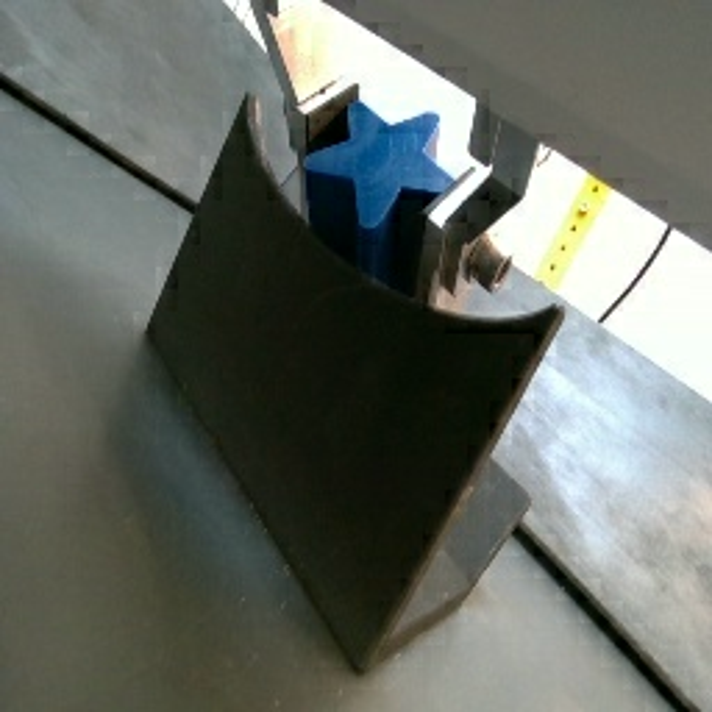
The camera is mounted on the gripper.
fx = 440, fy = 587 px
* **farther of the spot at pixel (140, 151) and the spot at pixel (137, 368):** spot at pixel (140, 151)
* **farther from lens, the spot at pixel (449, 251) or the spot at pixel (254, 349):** spot at pixel (254, 349)
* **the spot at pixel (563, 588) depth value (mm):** 275
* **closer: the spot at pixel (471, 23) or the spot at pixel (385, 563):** spot at pixel (471, 23)
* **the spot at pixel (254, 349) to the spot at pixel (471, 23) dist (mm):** 87
